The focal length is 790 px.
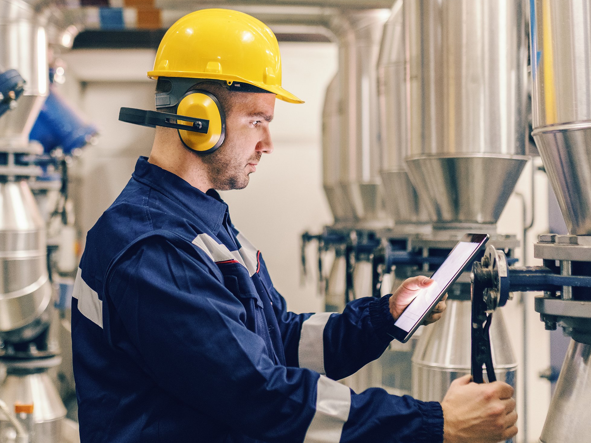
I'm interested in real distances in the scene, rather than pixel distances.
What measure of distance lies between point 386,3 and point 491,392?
10.8 feet

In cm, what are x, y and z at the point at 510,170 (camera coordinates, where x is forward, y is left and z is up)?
(226, -60, 14)

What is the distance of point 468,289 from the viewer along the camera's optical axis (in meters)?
2.28

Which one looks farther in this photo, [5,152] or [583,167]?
[5,152]

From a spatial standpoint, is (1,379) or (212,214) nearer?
(212,214)

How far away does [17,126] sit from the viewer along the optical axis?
3.40 meters

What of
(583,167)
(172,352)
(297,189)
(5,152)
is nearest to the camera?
(172,352)

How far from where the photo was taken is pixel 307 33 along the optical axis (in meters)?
7.16

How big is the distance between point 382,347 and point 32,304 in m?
2.13

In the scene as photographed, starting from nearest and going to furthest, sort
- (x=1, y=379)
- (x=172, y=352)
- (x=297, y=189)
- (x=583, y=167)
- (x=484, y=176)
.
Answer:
(x=172, y=352) → (x=583, y=167) → (x=484, y=176) → (x=1, y=379) → (x=297, y=189)

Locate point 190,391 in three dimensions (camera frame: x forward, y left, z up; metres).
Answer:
(1.25, 0.17, -0.27)

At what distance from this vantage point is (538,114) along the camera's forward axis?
1.57m

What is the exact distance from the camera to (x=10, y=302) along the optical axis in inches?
128

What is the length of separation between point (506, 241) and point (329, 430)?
3.83 feet

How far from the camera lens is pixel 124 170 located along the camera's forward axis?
7.27m

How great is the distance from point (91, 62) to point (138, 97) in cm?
54

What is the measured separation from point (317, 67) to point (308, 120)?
0.49 meters

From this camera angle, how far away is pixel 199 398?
49.2 inches

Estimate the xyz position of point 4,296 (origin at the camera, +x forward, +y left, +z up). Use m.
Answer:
(3.23, 1.23, -0.32)

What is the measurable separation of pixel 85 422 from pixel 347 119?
331cm

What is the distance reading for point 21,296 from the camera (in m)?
3.27

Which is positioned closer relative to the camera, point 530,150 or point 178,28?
point 178,28

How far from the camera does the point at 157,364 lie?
4.14ft
